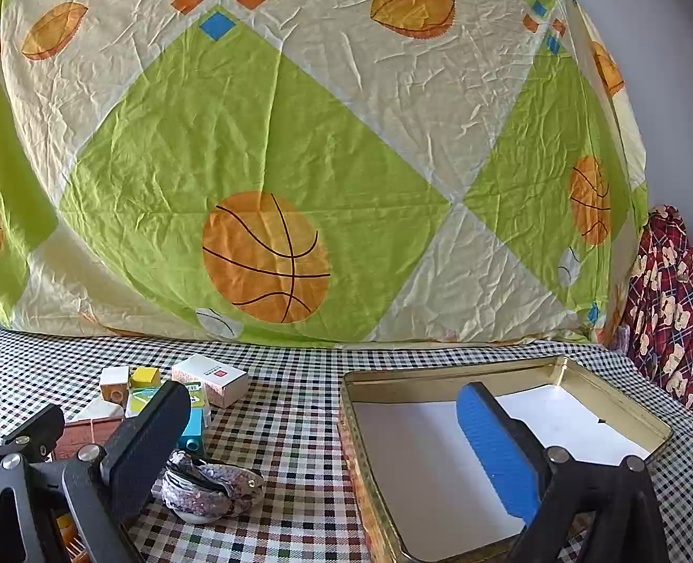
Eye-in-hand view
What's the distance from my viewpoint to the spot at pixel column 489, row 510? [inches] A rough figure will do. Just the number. 7
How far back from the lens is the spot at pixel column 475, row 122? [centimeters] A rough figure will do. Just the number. 39
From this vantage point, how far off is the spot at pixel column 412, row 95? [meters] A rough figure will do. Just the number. 0.36
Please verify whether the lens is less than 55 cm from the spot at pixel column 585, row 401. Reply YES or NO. YES
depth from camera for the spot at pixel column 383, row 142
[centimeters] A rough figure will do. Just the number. 37
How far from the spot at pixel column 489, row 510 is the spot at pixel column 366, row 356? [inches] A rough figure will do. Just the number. 11
